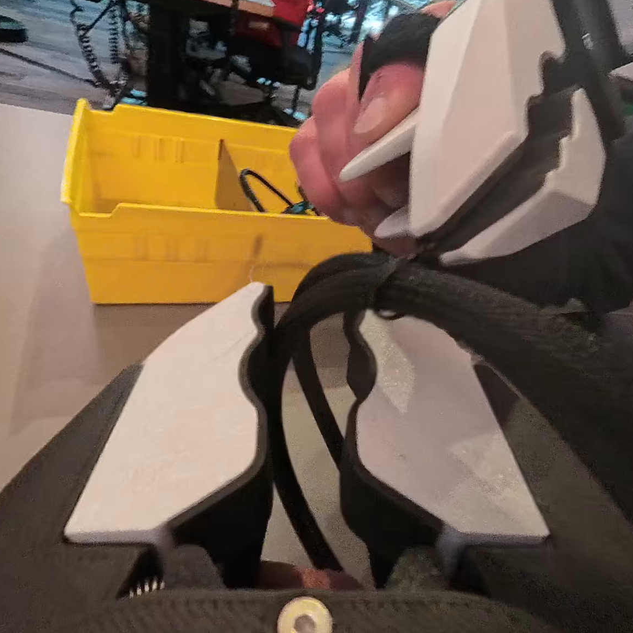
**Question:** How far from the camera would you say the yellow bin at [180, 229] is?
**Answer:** about 33.6 centimeters

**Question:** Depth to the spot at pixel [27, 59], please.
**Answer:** about 283.5 centimeters

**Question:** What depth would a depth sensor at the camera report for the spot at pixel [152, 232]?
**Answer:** about 33.2 centimeters

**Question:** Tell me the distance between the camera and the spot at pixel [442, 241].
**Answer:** about 8.0 centimeters

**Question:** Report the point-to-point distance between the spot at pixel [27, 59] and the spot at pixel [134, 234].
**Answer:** about 345.2 centimeters

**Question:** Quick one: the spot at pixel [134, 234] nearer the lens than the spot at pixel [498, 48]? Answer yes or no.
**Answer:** no

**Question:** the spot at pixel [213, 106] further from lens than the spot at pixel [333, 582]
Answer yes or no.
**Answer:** yes

